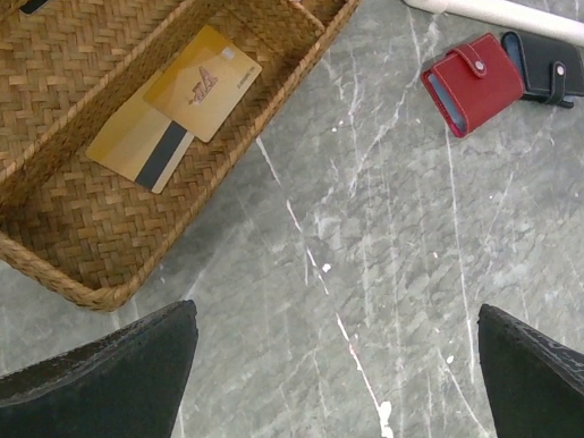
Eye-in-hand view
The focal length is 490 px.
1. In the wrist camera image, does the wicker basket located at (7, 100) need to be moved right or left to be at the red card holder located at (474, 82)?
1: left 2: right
2
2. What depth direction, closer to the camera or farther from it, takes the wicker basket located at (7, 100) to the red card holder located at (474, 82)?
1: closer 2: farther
2
